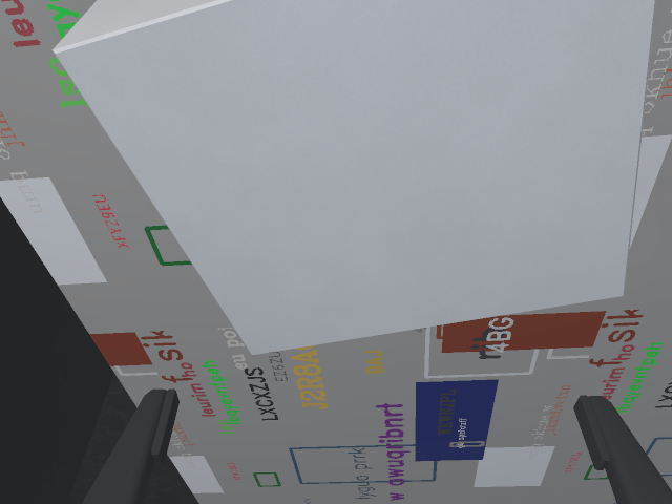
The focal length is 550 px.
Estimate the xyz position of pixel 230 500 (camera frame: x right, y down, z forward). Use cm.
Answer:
(-8.8, 20.8, 46.4)

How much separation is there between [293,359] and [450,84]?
21.3cm

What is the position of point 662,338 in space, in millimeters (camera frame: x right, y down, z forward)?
(178, 47, 303)

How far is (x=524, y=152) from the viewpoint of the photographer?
0.528 ft

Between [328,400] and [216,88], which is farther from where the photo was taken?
[328,400]

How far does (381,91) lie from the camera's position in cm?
14.8

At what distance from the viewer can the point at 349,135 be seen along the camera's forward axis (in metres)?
0.16

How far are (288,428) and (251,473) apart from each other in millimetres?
76

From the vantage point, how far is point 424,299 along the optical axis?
0.21 metres

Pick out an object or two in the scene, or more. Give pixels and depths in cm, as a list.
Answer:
- box (378, 151): 16.2 cm

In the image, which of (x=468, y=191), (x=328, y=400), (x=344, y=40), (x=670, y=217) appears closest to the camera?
(x=344, y=40)

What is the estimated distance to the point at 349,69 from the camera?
144mm

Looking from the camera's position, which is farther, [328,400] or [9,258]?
[9,258]

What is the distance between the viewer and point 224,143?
0.16 meters

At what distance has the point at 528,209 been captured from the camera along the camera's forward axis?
0.18 meters

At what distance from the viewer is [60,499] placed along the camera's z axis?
847 millimetres

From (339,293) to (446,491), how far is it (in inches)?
12.24

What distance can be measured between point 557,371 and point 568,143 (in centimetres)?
20.5
